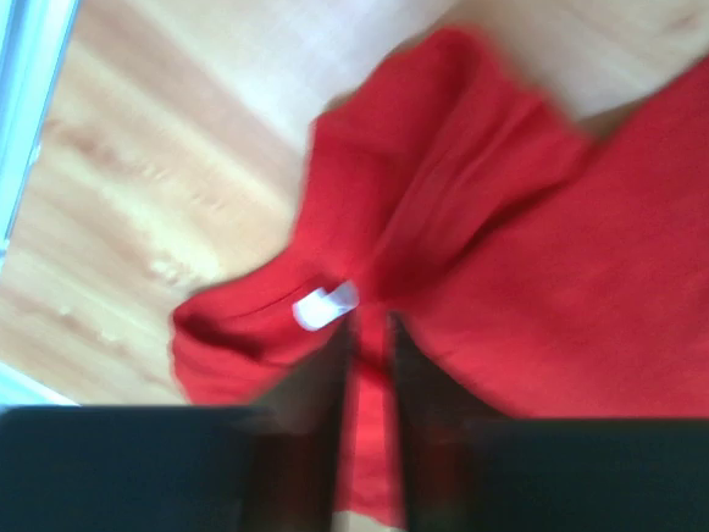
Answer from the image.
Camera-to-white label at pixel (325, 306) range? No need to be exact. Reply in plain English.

Relative to the camera, the white label at pixel (325, 306) sits at a depth of 0.20 meters.

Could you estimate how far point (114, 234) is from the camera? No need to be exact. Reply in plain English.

Point (114, 234) appears at a camera distance of 0.22 meters.

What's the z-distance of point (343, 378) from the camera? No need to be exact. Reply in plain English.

The estimated depth of point (343, 378) from the camera is 0.10 meters.

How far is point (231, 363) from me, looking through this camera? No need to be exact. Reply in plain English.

Relative to the camera, point (231, 363) sits at a depth of 0.24 meters.

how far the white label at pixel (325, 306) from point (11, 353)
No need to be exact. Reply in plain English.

The distance from the white label at pixel (325, 306) to point (11, 353) is 0.23 meters.

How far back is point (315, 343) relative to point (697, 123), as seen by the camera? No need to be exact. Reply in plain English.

The depth gap between point (697, 123) and the farther point (315, 343) is 0.09 meters.

